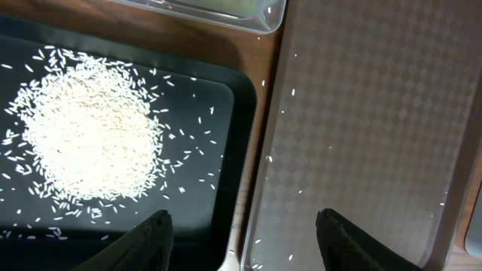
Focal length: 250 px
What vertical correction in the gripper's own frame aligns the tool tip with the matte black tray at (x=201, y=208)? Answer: Down: 10.2 centimetres.
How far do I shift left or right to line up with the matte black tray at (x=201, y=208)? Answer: Left: 4.1 centimetres.
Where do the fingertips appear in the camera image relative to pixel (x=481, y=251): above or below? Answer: Above.
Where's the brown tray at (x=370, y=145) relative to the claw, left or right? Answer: Right.
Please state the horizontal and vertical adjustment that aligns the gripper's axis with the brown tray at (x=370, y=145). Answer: Right: 15.2 centimetres; down: 6.6 centimetres.
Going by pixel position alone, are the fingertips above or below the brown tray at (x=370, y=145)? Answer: Below.
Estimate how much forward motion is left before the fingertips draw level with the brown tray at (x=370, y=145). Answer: Approx. 18.5 centimetres.
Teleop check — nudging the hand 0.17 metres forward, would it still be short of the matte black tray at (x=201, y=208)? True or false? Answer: False.
